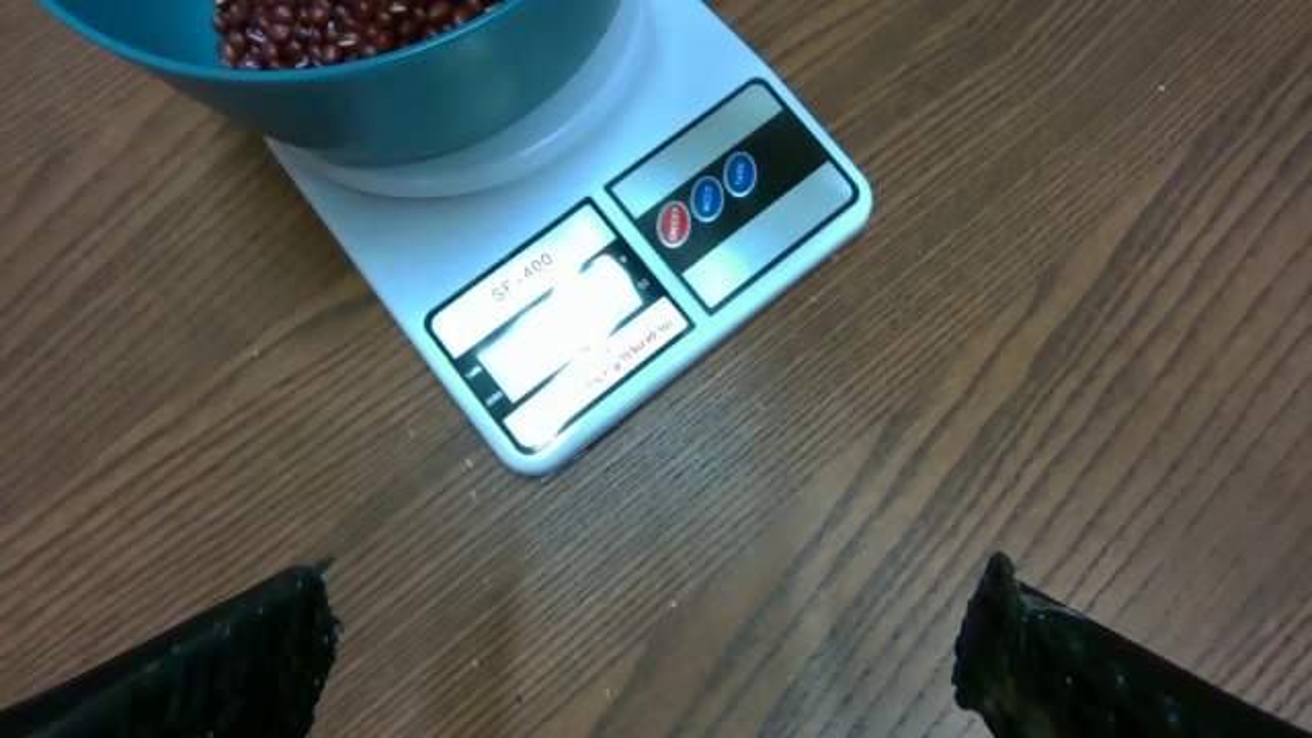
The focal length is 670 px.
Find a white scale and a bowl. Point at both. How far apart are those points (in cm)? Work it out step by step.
White scale: pixel (570, 253), depth ≈ 21.5 cm
Bowl: pixel (402, 105), depth ≈ 15.9 cm
Gap across the image ≈ 4.2 cm
Depth gap = 21.5 - 15.9 = 5.6 cm
Total distance = √(gap across the image² + depth gap²) = √(4.2² + 5.6²) = 7.0 cm
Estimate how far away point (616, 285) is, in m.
0.214
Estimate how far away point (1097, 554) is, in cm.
20.6
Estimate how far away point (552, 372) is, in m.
0.208
